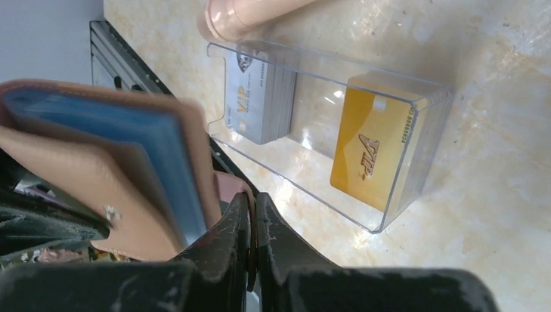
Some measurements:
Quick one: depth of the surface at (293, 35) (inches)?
Its depth is about 11.9 inches.
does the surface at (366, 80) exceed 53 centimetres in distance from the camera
No.
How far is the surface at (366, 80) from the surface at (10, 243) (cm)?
~23.9 centimetres
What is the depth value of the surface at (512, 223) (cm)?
That's 22.0 centimetres.
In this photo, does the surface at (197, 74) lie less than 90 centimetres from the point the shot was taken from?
Yes.
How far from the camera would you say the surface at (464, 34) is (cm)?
Somewhere near 20.8 centimetres.
